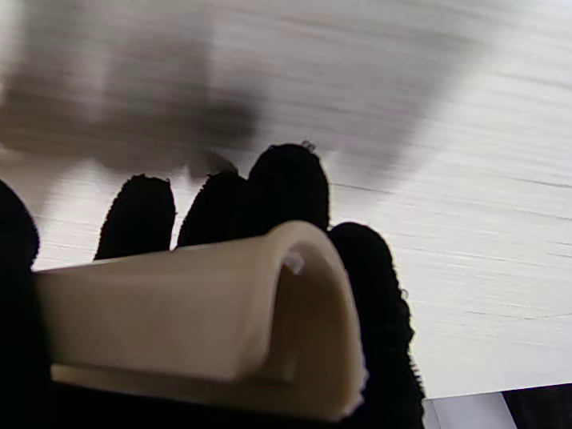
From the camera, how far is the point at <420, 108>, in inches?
4.4 inches
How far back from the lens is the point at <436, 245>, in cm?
18.2 centimeters
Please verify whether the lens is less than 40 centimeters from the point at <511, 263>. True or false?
True
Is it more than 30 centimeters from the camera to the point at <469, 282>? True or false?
False
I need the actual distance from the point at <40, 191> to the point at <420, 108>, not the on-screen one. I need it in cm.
11.8 centimeters
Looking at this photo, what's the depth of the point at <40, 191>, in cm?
13.6 centimeters
